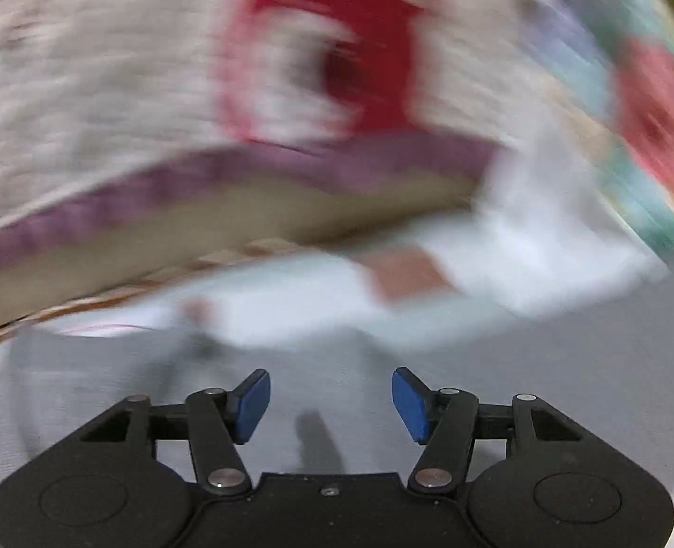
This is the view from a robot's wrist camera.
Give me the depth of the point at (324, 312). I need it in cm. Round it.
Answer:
Around 29 centimeters.
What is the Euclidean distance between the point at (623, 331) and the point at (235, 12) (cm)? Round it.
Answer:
Around 39 centimeters.
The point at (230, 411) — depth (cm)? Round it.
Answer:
Around 9 centimeters.
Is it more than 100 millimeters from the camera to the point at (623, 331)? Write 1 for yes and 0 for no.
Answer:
1
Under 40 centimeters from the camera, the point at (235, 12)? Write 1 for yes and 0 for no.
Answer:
1
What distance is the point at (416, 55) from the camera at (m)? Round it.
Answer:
Around 0.26 meters.
